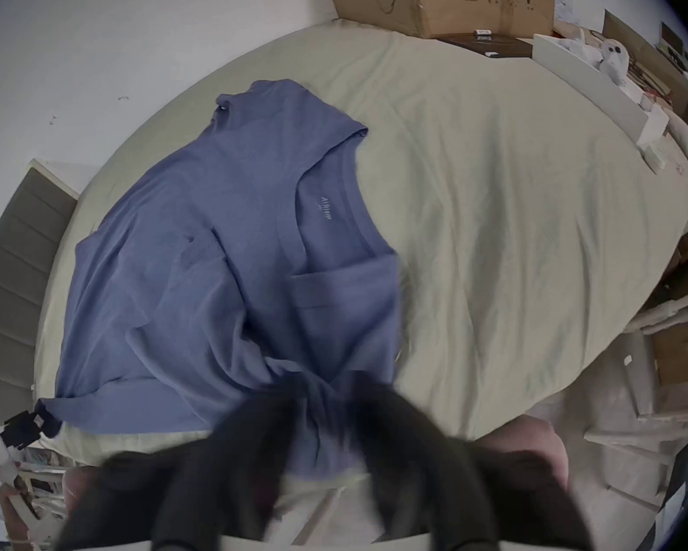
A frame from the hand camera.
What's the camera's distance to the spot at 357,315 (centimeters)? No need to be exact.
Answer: Roughly 16 centimeters from the viewpoint.
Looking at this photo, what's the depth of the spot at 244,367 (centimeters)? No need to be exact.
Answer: 15 centimeters.
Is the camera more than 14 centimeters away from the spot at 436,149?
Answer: Yep.
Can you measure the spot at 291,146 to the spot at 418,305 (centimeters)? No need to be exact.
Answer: Somewhere around 21 centimeters.
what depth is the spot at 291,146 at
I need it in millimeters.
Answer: It's roughly 245 millimeters from the lens.
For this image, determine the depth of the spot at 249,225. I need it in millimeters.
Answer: 214 millimeters.
